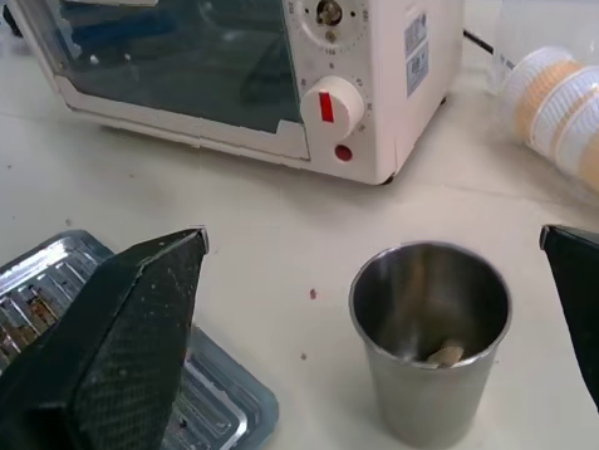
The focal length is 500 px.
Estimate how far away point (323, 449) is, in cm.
23.1
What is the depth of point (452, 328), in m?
0.228
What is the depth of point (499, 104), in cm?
38.4
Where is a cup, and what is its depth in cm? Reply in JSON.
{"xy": [426, 299], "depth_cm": 22.8}
